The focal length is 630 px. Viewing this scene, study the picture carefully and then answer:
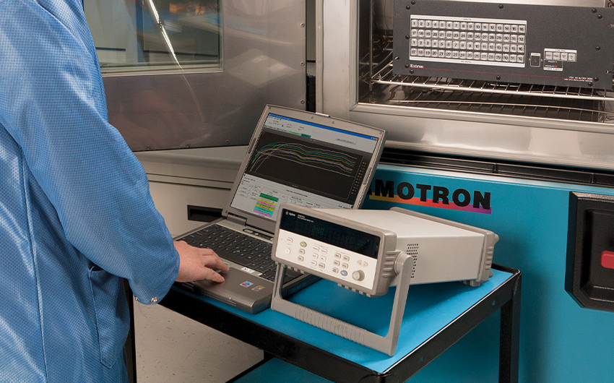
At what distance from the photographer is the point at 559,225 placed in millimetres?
1424

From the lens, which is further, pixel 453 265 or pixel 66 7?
pixel 453 265

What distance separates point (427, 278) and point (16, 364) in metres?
0.73

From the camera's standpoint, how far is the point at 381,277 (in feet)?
3.42

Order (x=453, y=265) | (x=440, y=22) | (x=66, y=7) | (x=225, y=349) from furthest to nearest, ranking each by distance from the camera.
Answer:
(x=225, y=349) > (x=440, y=22) > (x=453, y=265) > (x=66, y=7)

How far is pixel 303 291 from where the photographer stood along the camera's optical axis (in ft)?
4.29

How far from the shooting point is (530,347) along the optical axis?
1523 mm

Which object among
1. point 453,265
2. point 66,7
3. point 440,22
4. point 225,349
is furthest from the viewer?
point 225,349

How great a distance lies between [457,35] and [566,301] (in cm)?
66

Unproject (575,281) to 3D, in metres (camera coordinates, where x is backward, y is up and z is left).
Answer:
(-1.41, -0.20, -0.60)

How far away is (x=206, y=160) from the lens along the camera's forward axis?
77.0 inches

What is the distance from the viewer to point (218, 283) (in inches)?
50.4

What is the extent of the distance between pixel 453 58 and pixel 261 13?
538 mm

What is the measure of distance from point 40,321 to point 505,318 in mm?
954

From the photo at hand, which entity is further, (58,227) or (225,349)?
(225,349)

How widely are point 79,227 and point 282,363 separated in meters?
1.13

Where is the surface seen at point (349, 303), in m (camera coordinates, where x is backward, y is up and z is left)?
(-1.26, -0.22, -0.09)

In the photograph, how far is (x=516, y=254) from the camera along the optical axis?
149cm

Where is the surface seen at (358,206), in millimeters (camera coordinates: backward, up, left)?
(-1452, -34, -119)

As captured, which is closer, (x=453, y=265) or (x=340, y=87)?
(x=453, y=265)

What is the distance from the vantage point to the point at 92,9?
5.39 ft

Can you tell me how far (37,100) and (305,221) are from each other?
19.3 inches

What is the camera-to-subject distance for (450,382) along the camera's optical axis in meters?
1.62
